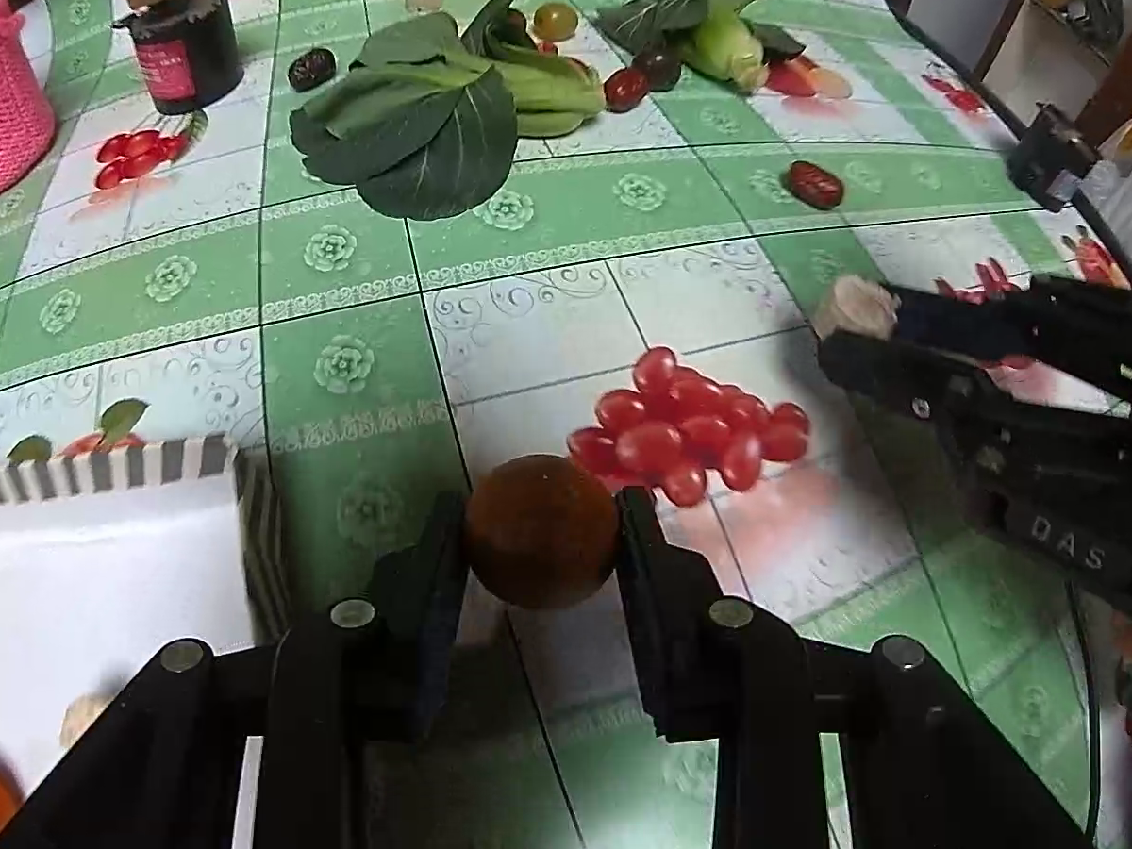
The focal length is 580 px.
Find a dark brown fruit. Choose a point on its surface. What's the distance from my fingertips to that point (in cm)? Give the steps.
Where the fingertips would meet: pixel (539, 504), depth ~ 13.1 cm
Dark brown fruit: pixel (539, 520), depth ~ 10.0 cm
Forward = object depth - fingertip depth = 10.0 - 13.1 = -3.1 cm
Right of the fingertips ~ 0.0 cm
Down from the fingertips ~ -0.5 cm
Straight-line distance = sqrt(forward**2 + right**2 + down**2) = sqrt((-3.1)**2 + 0.0**2 + (-0.5)**2) = 3.1 cm
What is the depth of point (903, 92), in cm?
33.6
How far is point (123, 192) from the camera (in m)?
0.217
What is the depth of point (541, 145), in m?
0.246
